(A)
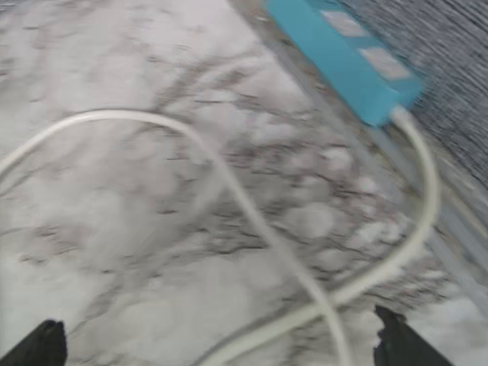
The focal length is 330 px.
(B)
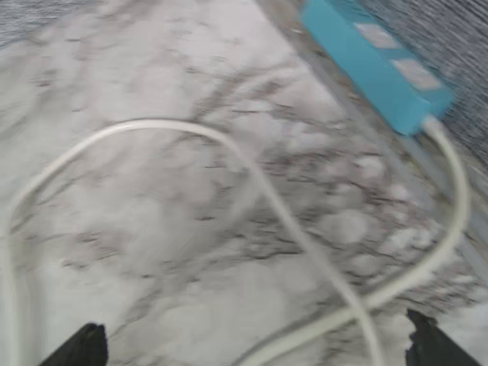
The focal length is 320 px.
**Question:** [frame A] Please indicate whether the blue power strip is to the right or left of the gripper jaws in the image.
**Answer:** right

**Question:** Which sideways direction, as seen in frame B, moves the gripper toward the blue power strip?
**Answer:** right

